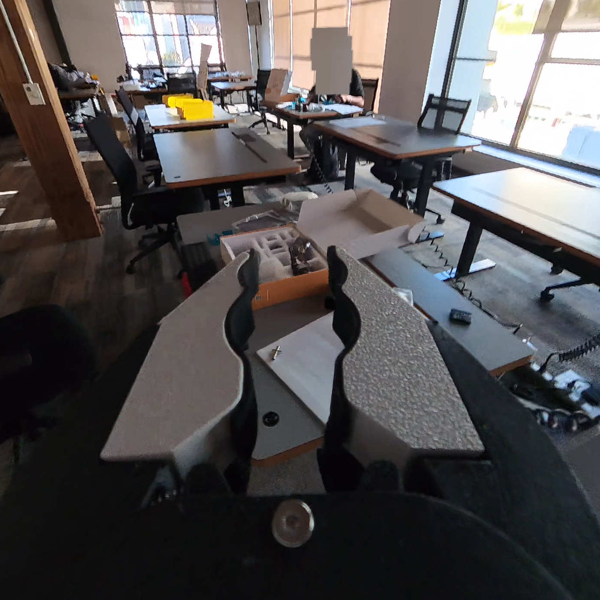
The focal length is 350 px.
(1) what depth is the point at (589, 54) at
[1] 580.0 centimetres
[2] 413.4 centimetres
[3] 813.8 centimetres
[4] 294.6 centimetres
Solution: [4] 294.6 centimetres
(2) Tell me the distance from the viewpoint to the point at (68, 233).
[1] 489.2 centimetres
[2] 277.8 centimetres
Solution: [2] 277.8 centimetres
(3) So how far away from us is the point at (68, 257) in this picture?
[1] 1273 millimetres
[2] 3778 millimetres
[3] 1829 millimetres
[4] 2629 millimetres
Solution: [4] 2629 millimetres
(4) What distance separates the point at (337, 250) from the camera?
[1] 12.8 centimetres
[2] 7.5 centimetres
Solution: [1] 12.8 centimetres
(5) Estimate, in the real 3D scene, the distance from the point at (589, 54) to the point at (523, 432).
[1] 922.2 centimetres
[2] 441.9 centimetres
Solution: [2] 441.9 centimetres
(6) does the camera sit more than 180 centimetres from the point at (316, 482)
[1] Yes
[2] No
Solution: [2] No
